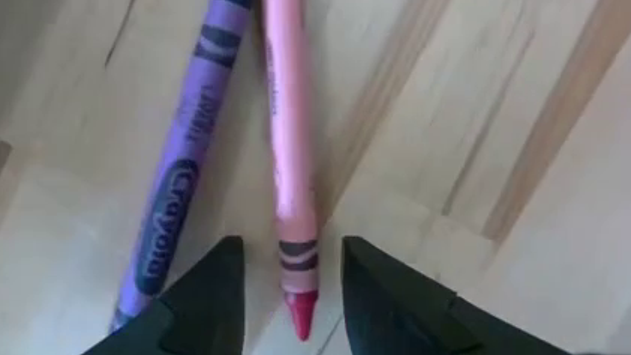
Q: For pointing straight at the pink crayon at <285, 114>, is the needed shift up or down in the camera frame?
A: up
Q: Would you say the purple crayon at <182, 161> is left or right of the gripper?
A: left
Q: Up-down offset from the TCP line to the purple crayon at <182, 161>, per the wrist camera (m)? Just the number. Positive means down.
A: -0.025
